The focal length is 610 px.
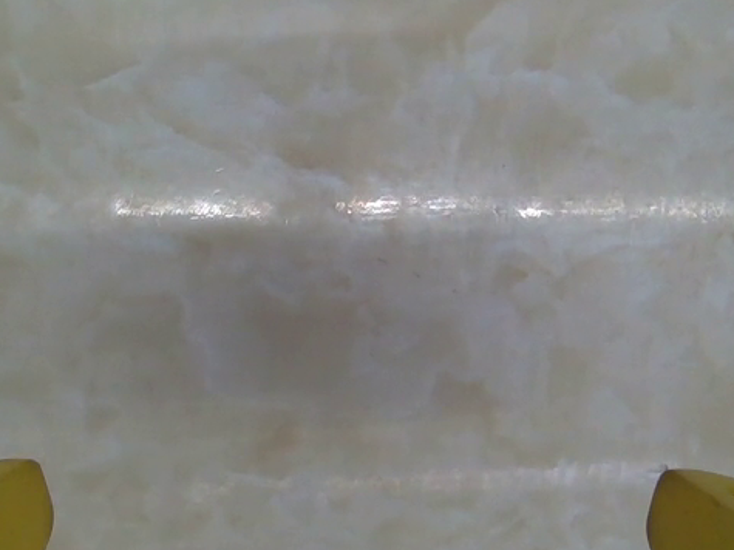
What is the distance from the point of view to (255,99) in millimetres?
220

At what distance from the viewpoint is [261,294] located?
23.2 centimetres

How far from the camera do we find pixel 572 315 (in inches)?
9.68

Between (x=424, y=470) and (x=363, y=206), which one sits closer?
(x=363, y=206)

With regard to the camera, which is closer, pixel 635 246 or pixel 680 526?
pixel 680 526

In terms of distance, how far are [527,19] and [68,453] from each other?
0.794 feet

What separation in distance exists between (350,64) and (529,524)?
0.662 ft

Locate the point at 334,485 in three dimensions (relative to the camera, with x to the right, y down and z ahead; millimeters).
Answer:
(-13, 86, 248)

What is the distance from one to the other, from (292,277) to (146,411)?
0.259ft

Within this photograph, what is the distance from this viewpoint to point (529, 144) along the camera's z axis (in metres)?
0.23

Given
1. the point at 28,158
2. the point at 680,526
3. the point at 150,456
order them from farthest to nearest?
1. the point at 150,456
2. the point at 28,158
3. the point at 680,526

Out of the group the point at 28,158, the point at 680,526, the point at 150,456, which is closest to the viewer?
the point at 680,526

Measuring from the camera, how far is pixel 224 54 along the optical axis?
216 millimetres

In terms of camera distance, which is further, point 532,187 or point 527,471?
point 527,471

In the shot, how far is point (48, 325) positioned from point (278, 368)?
0.292ft

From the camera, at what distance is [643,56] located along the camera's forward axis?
0.758 feet

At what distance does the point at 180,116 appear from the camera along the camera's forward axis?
218mm

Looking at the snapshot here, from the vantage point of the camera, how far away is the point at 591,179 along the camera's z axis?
237mm

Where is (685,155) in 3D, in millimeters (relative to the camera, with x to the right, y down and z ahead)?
(124, -47, 239)

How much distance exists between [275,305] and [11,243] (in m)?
0.10

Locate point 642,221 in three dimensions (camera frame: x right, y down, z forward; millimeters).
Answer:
(108, -21, 242)

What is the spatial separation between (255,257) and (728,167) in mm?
188

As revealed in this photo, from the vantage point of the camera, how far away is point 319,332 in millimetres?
237
